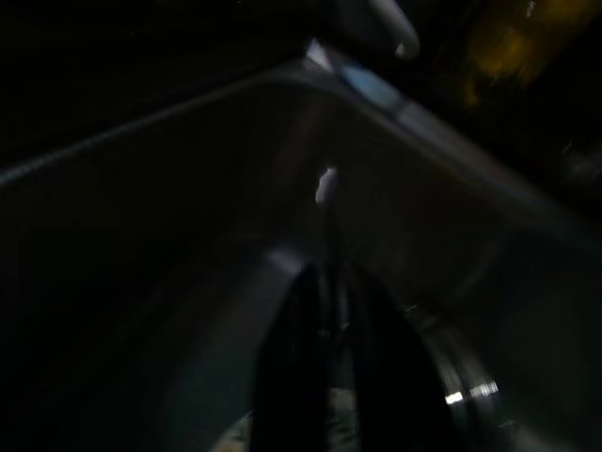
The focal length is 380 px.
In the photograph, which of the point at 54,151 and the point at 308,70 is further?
the point at 308,70

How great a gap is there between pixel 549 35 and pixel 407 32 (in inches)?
5.27

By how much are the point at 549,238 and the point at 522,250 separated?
2.2 cm

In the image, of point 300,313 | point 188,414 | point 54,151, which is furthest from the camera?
point 188,414

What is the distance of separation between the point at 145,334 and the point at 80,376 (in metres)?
0.05

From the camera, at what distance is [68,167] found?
0.14 m

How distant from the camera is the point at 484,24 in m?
0.33

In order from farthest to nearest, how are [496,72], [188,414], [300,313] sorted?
[496,72] → [188,414] → [300,313]

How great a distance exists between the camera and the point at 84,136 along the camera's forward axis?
0.468 ft

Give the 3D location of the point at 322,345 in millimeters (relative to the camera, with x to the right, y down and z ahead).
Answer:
(5, 25, 78)

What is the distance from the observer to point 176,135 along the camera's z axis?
193mm

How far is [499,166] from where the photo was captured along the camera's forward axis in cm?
31.0

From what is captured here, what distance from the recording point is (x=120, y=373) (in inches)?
10.77

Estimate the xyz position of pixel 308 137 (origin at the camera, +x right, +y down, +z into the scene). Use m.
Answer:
(0.007, -0.065, 0.301)

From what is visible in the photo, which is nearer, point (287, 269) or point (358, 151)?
point (358, 151)

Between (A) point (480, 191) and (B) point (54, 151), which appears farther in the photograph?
(A) point (480, 191)

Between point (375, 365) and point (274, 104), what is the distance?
23.0 cm

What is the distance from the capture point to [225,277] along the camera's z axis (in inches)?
13.94

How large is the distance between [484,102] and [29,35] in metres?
0.33

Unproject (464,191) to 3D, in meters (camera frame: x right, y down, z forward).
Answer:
(0.137, -0.024, 0.316)

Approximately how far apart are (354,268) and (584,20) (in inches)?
12.68

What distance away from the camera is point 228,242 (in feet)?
1.18

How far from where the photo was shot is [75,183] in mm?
150
